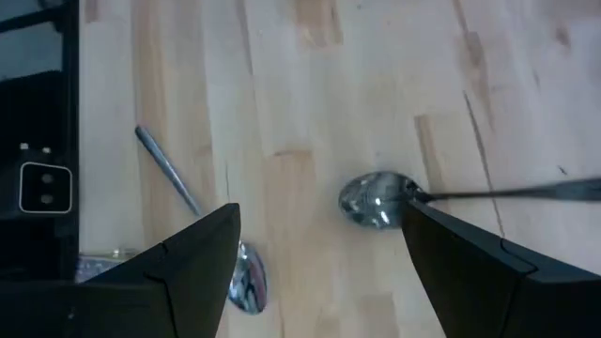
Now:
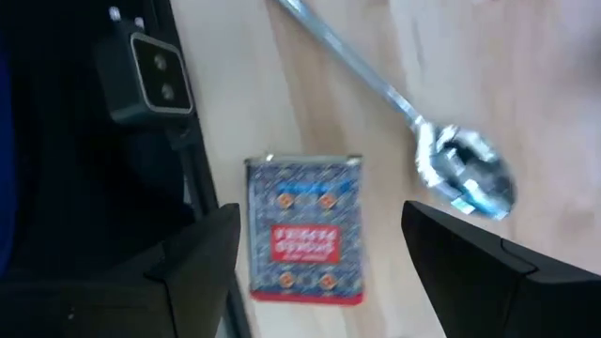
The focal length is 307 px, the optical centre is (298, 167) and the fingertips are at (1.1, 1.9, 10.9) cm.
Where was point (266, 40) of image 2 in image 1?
[133, 170]
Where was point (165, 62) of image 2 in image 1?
[52, 177]
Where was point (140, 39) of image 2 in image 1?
[33, 164]
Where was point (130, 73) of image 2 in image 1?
[16, 187]
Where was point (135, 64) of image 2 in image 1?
[21, 181]
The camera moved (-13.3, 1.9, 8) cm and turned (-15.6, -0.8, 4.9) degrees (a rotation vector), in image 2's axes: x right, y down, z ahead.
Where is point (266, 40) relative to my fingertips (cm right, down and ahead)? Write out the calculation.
Match in image 1: (133, 170)
Lens distortion: small
Without the rotation = (133, 170) rotated by (15.6, 0.8, -4.9) degrees = (131, 99)
Shift in x = 131 - 266 = -135 px
Pixels from centre = 131 - 298 = -167 px
Depth = (focal length * move right - pixels from centre * move ahead) / shift = (307 * (-13.3) - (-167) * 8) / (-135) = (-4083.1 - (-1336)) / (-135) = -2747.1 / (-135) = 20.3 cm
Right of the camera = (x - centre x) * depth / focal length = (266 - 298) * 20.3 / 307 = -2.1 cm
Down from the camera = (y - centre y) * depth / focal length = (40 - 167) * 20.3 / 307 = -8.4 cm
From the fingertips = (right, down, depth) - fingertips = (-2.1, -8.4, 20.3) - (1.1, 1.9, 10.9) = (-3.2, -10.3, 9.4) cm
If I closed now, would that point be between the fingertips? no
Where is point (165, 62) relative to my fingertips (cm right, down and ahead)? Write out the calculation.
Match in image 1: (52, 177)
Lens distortion: small
Without the rotation = (52, 177) rotated by (15.6, 0.8, -4.9) degrees = (53, 114)
Shift in x = 53 - 165 = -112 px
Pixels from centre = 53 - 298 = -245 px
Depth = (focal length * move right - pixels from centre * move ahead) / shift = (307 * (-13.3) - (-245) * 8) / (-112) = (-4083.1 - (-1960)) / (-112) = -2123.1 / (-112) = 19.0 cm
Right of the camera = (x - centre x) * depth / focal length = (165 - 298) * 19.0 / 307 = -8.2 cm
Down from the camera = (y - centre y) * depth / focal length = (62 - 167) * 19.0 / 307 = -6.5 cm
From the fingertips = (right, down, depth) - fingertips = (-8.2, -6.5, 19.0) - (1.1, 1.9, 10.9) = (-9.3, -8.4, 8.1) cm
If I closed now, would that point be between the fingertips? no
